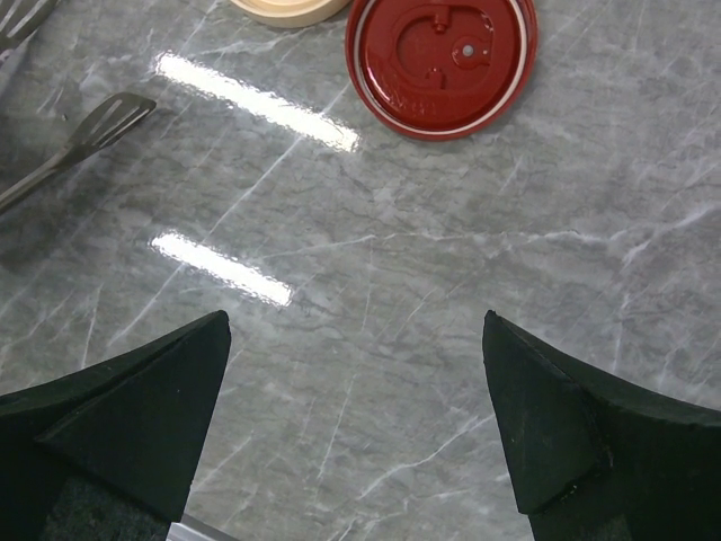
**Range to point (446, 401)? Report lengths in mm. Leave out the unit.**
316

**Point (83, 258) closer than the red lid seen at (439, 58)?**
No.

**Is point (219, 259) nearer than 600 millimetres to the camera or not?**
Yes.

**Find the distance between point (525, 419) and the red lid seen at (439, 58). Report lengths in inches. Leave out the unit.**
9.8

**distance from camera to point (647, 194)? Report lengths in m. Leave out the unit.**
0.285

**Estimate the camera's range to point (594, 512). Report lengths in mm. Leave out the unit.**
76

